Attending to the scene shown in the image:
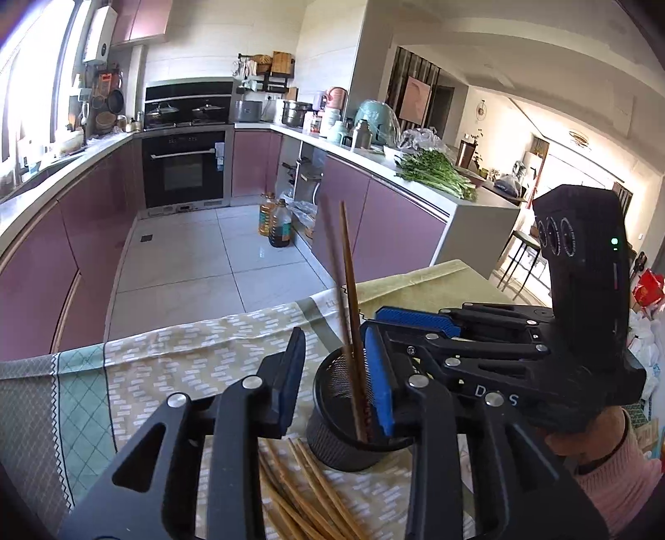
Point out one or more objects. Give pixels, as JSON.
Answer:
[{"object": "mesh cup", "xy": [332, 440]}, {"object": "loose chopsticks", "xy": [303, 500]}]

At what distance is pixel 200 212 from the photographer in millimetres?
2019

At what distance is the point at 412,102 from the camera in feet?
9.714

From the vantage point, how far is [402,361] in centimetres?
9.1

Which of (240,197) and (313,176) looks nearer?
(313,176)

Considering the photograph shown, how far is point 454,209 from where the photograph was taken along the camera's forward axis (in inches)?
26.25

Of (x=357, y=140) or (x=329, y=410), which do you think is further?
(x=357, y=140)

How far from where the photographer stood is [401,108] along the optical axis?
2969 millimetres

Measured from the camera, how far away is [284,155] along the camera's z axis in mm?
1828

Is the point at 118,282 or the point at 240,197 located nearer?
the point at 118,282

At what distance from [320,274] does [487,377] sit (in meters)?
1.508

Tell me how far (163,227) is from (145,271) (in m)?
0.608

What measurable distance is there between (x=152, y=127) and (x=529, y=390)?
2.467 meters

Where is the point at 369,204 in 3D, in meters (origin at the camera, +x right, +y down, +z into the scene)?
(0.141, -0.263, 1.023)

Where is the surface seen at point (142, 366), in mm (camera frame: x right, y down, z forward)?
(-207, 106, 202)

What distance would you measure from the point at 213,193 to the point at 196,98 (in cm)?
94.8

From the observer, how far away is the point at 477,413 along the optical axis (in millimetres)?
63

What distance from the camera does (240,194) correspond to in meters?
2.185
